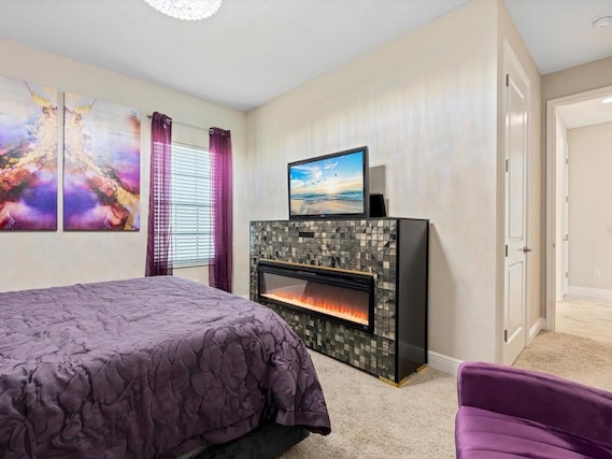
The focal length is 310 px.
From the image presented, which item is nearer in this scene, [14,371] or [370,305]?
[14,371]

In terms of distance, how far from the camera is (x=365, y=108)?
3052mm

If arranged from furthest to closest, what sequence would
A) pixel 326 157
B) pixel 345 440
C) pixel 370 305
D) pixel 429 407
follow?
pixel 326 157
pixel 370 305
pixel 429 407
pixel 345 440

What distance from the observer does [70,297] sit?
2.02 meters

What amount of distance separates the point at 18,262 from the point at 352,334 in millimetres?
3049

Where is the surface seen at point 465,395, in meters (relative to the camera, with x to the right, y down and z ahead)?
(0.67, 0.69, 1.32)

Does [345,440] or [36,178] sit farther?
[36,178]

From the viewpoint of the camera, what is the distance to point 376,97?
296cm

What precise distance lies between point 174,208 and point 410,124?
2.83m

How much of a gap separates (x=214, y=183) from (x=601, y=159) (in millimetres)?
5741

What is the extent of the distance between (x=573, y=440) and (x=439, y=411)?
989 millimetres

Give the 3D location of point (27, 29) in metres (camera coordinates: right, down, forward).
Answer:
(-2.38, -1.71, 2.64)

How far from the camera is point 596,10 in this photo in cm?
242

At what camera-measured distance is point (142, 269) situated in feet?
11.6

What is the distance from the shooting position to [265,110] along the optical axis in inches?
169

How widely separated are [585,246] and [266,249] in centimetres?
510

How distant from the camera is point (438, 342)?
2565 mm

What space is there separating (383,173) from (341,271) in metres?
1.00

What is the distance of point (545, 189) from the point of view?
340 centimetres

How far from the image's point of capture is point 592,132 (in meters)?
4.83

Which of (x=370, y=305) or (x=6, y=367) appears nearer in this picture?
(x=6, y=367)

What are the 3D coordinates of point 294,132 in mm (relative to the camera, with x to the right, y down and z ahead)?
(-149, -1200, 3860)

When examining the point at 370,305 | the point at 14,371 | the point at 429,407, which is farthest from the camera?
the point at 370,305
